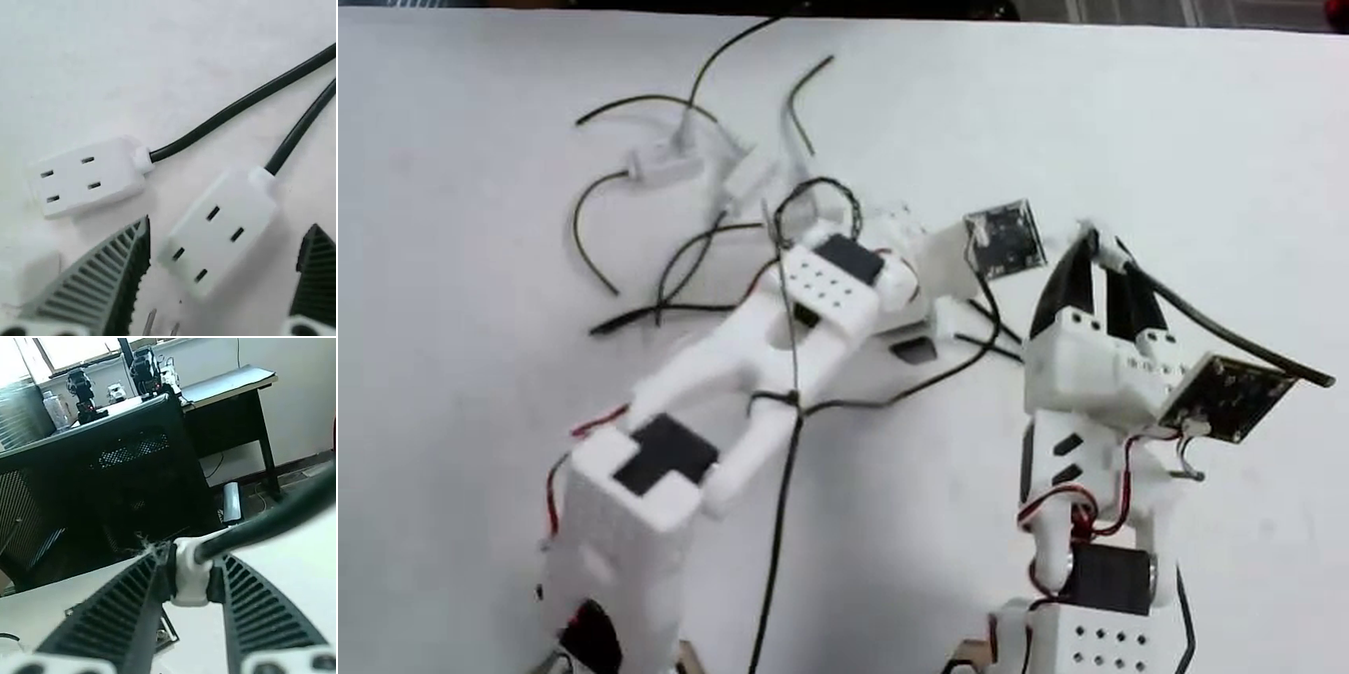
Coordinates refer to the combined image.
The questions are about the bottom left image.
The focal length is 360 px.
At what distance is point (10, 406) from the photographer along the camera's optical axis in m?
1.690

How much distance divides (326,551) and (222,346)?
1.631 metres

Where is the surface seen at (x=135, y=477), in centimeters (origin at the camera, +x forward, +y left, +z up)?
(57.7, 5.1, 4.5)

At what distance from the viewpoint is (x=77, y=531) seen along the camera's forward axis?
0.652 metres

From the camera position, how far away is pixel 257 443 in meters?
1.943

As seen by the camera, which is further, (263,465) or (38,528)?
(263,465)

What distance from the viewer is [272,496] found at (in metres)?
1.822

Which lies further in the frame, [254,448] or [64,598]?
[254,448]

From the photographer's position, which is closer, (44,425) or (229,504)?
(229,504)

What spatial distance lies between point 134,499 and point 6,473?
19.5 cm

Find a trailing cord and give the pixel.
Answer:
(329, 476)

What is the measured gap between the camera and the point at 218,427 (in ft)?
5.409

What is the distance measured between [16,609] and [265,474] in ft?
5.673

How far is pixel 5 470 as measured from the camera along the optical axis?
22.12 inches

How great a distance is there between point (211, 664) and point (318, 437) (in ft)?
6.256

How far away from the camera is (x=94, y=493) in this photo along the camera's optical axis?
59.4cm

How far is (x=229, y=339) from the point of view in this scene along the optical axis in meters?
1.754

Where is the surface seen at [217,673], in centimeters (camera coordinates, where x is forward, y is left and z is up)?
(29.5, -4.1, -13.8)
